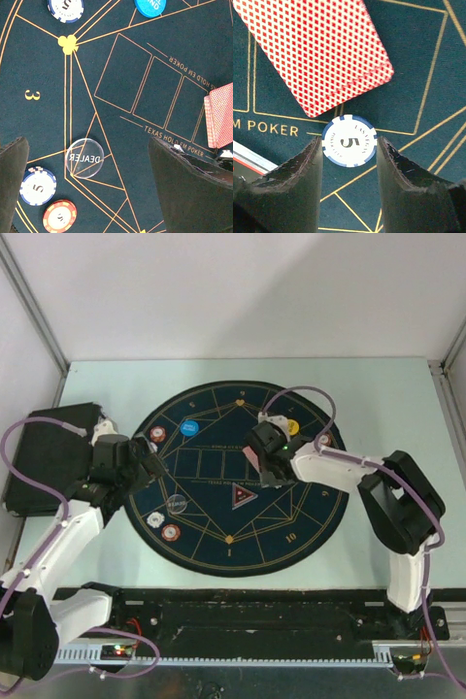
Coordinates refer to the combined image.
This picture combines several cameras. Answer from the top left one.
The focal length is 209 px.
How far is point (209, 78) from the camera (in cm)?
33.9
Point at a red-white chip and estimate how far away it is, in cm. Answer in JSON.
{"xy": [59, 216], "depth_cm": 25.2}
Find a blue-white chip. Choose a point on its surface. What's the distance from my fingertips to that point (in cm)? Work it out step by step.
Where the fingertips would meet: at (85, 141), depth ≈ 14.9 cm
Blue-white chip: at (38, 186), depth ≈ 23.5 cm
Ahead = object depth - fingertip depth = 23.5 - 14.9 = 8.6 cm
Right of the fingertips ≈ -5.5 cm
Down from the fingertips ≈ 6.1 cm
Distance = √(ahead² + right² + down²) = √(8.6² + (-5.5)² + 6.1²) = 11.9 cm
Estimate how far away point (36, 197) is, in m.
0.236
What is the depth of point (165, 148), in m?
0.116
